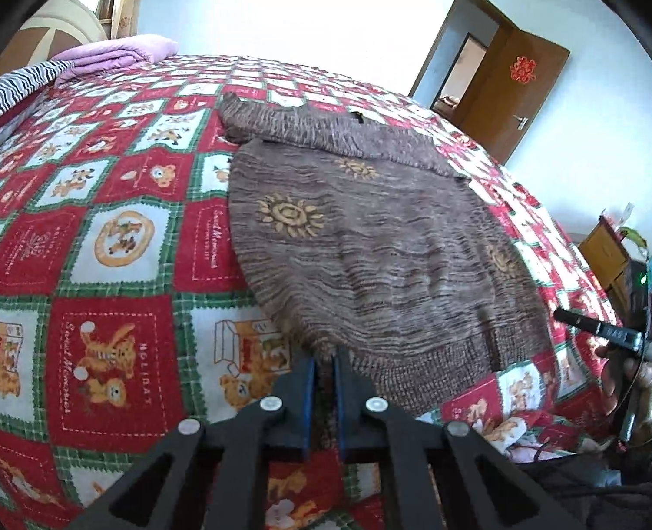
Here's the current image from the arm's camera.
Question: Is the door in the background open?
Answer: Yes, the door in the background is open.

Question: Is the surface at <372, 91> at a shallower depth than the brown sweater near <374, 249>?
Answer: no

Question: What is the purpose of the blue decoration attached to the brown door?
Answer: The decoration attached to the brown door is red, not blue, and its purpose cannot be determined from the photo.

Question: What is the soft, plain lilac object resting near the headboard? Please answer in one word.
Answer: Pillow

